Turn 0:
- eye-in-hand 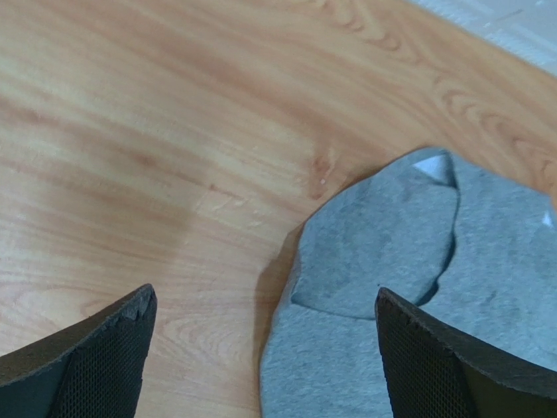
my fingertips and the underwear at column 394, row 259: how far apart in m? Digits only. 0.17
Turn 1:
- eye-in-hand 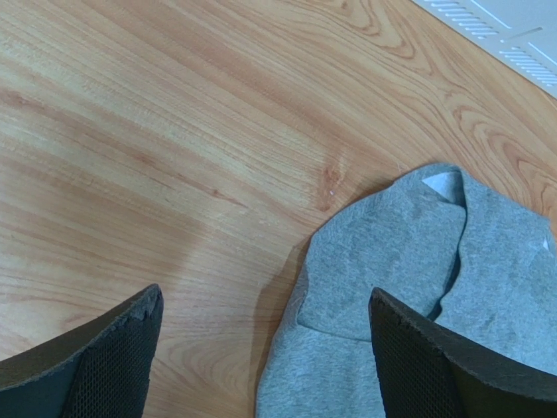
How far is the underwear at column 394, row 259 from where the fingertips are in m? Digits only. 0.15
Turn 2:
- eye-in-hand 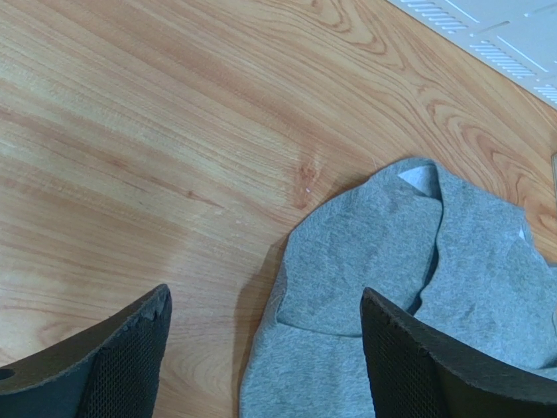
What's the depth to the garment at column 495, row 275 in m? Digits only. 0.34
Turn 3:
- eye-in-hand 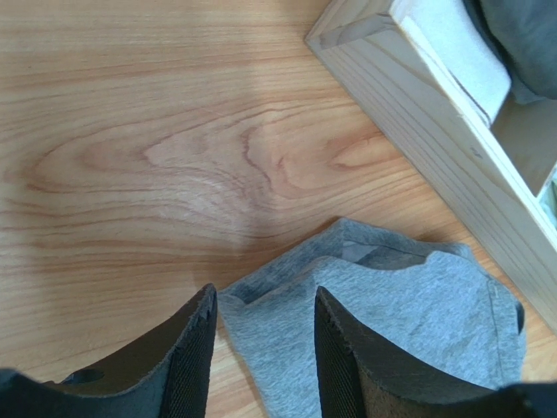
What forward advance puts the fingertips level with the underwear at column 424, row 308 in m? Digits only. 0.04
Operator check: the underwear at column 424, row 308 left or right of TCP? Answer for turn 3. right
